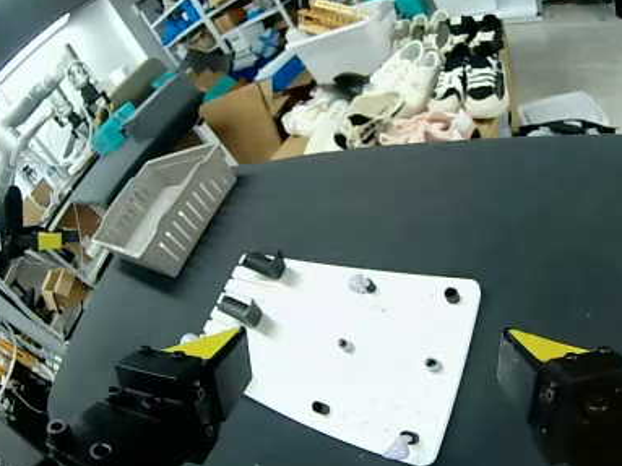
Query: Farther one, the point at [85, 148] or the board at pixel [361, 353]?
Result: The point at [85, 148]
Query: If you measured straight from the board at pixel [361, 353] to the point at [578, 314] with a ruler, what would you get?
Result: About 18.3cm
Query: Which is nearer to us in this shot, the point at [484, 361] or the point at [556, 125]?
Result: The point at [484, 361]
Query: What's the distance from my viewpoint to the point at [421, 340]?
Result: About 25.6cm
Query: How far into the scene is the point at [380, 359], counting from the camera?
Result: About 26.6cm
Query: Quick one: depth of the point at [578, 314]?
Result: About 19.8cm
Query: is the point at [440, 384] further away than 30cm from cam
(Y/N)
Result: N
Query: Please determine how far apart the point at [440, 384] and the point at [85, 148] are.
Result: About 405.1cm
